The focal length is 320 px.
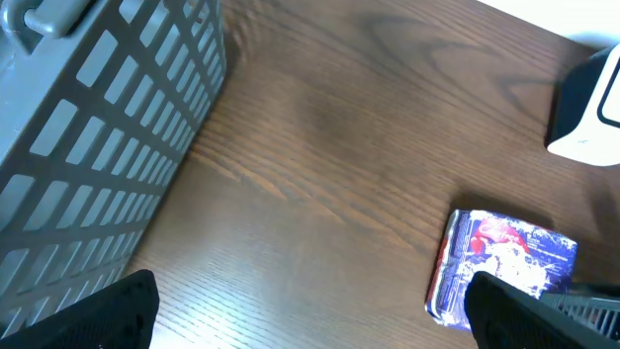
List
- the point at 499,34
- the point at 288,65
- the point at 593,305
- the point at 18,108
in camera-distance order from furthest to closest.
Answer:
the point at 499,34 > the point at 288,65 > the point at 593,305 > the point at 18,108

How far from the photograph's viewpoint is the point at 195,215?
369 mm

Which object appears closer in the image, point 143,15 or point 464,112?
point 143,15

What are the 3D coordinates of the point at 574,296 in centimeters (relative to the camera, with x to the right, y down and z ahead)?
(24.8, 11.4, 29.7)

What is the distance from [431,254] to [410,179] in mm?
93

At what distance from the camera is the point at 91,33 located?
13.6 centimetres

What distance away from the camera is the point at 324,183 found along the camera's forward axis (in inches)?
15.18

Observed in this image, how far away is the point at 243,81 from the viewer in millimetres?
400

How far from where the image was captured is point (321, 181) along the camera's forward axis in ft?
1.266

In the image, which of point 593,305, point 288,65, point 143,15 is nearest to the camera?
point 143,15

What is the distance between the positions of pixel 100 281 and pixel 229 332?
0.150 metres

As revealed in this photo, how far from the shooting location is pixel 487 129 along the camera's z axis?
412mm

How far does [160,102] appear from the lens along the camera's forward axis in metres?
0.225

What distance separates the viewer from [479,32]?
1.424 feet

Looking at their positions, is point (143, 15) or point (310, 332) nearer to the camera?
point (143, 15)

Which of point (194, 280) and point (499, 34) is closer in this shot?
point (194, 280)

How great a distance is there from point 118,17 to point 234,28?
11.27 inches

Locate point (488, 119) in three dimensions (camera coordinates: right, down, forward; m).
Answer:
(0.232, -0.072, 0.414)

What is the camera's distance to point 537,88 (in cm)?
42.6

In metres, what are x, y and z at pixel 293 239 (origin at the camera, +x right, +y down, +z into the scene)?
(-0.019, 0.076, 0.372)

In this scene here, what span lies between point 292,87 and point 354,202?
0.531 feet

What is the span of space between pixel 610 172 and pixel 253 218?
1.517ft

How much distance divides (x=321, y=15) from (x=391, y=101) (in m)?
0.146
